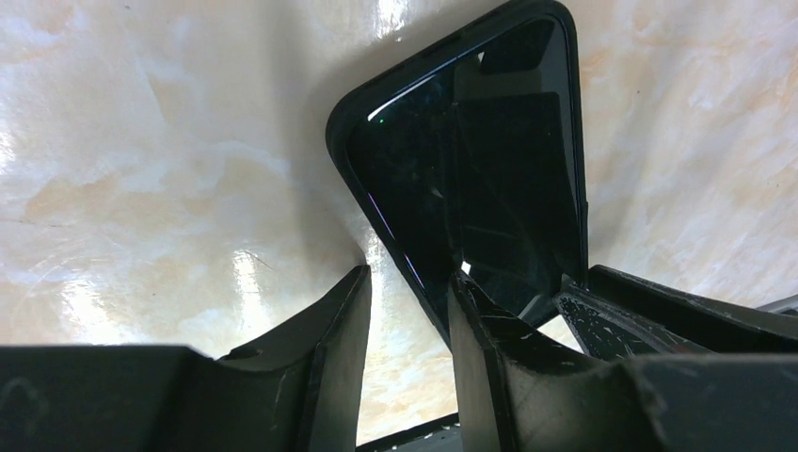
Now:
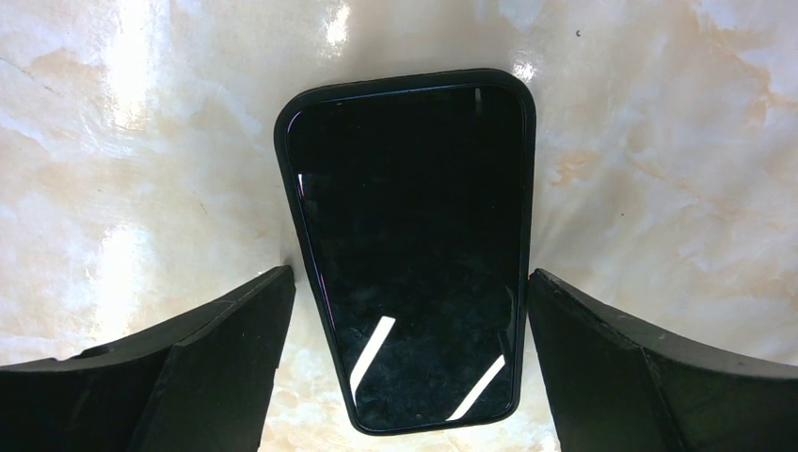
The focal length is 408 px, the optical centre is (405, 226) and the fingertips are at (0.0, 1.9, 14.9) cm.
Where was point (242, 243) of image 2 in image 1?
[309, 274]
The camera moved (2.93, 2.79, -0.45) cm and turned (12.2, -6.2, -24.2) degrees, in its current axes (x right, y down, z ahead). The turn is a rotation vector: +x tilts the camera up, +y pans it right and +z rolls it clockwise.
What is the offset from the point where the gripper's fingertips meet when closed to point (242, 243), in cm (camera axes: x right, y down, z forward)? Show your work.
In image 1: (309, 274)
Lens distortion: small
Without the rotation = (309, 274) rotated by (-12.2, 6.2, 24.2) degrees = (321, 325)
Parallax in y = 325 - 243 = 82 px
Pixels from centre = 325 - 226 = 99 px
Depth = (focal length * move down - pixels from centre * move ahead) / parallax = (408 * 2.79 - 99 * (-0.45)) / 82 = (1138.32 - (-44.55)) / 82 = 1182.87 / 82 = 14.4 cm
Right of the camera = (x - centre x) * depth / focal length = (242 - 405) * 14.4 / 408 = -5.8 cm
Down from the camera = (y - centre y) * depth / focal length = (243 - 226) * 14.4 / 408 = 0.6 cm
From the fingertips = (right, down, depth) - fingertips = (-5.8, 0.6, 14.4) - (0.0, 1.9, 14.9) = (-5.8, -1.3, -0.5) cm
Between the fingers? no
